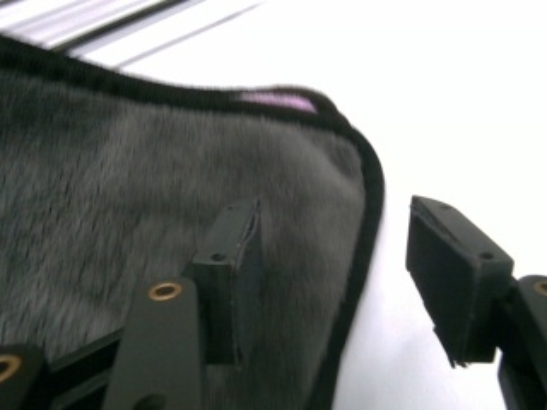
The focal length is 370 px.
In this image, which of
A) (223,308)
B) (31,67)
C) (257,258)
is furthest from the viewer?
(31,67)

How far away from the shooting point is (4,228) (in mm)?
132

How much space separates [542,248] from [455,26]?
5.53 inches

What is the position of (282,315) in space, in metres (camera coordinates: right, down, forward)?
(0.003, 0.037, 0.126)

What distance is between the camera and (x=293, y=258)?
0.464ft

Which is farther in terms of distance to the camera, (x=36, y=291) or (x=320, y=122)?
(x=320, y=122)

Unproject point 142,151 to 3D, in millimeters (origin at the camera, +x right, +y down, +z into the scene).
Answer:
(-57, -24, 166)

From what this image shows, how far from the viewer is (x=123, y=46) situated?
0.649 feet

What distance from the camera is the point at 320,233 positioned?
15.1 cm

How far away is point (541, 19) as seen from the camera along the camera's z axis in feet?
0.72

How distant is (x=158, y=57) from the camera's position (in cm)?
19.5

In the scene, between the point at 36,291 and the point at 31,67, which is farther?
the point at 31,67

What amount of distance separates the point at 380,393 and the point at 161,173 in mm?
122

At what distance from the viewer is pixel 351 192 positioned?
0.16m

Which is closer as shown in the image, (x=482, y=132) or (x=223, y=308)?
(x=223, y=308)

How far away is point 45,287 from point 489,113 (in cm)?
21.0

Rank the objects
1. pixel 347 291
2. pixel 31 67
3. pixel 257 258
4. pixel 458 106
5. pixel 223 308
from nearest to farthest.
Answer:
pixel 223 308
pixel 257 258
pixel 347 291
pixel 31 67
pixel 458 106

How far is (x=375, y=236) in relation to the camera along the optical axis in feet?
0.51

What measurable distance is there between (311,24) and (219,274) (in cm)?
18.4

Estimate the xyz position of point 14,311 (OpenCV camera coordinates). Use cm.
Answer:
(-7.7, 3.2, 11.4)

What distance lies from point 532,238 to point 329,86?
4.73 inches

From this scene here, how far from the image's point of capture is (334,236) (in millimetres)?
153

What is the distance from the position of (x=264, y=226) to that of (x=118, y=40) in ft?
0.44
